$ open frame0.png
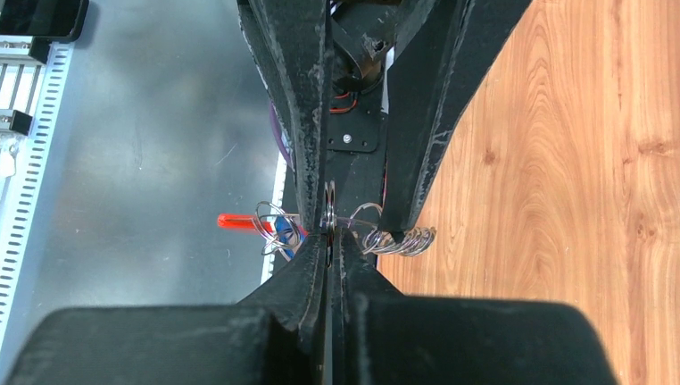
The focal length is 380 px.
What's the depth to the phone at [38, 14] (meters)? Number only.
0.547
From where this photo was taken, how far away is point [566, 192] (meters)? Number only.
0.422
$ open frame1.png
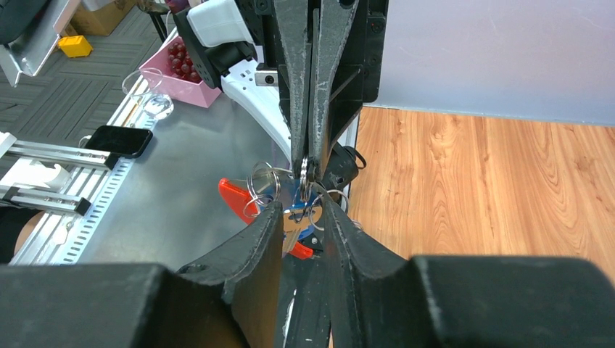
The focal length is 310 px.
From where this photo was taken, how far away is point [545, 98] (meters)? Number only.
0.656
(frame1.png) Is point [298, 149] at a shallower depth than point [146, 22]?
Yes
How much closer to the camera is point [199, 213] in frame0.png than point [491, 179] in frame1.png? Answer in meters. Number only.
0.112
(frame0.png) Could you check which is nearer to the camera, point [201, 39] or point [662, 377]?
point [662, 377]
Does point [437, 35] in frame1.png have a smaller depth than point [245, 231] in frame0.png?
No
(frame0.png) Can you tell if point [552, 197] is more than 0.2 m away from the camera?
Yes
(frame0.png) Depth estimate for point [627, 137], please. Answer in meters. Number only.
0.423
